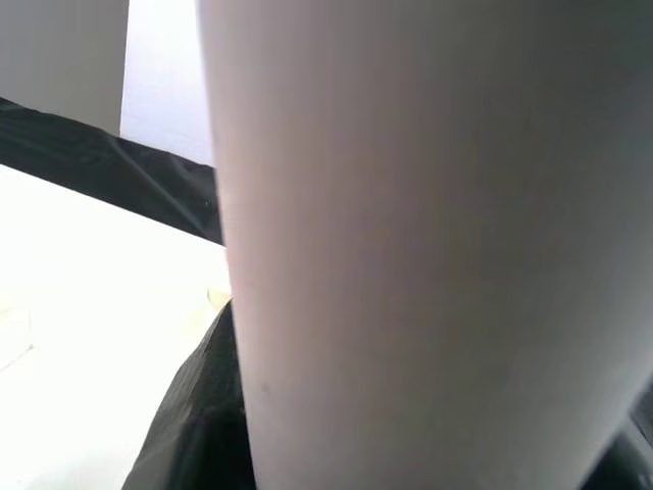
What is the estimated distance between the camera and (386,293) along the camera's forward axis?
0.05m

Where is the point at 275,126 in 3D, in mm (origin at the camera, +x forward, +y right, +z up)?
(49, -6, 14)

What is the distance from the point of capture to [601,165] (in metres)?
0.04

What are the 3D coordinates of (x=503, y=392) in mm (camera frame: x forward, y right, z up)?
(55, 24, -21)

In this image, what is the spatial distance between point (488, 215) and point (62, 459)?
227 mm

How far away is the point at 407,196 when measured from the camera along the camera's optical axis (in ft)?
0.15

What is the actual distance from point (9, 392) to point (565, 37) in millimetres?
261

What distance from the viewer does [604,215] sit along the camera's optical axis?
4.7cm

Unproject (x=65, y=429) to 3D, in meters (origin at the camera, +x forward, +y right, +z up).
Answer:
(0.202, -0.128, -0.094)

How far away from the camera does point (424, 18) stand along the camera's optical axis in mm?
40

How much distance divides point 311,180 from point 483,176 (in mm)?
19

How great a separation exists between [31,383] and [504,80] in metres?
0.26

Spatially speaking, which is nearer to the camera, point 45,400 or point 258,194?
point 258,194

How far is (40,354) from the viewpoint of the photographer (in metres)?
0.23

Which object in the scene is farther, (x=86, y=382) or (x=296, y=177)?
(x=86, y=382)

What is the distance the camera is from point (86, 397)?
21.5cm

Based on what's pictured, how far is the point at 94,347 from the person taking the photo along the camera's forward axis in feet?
0.79

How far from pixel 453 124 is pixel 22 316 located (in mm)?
286

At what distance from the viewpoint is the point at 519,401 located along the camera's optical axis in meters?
0.06
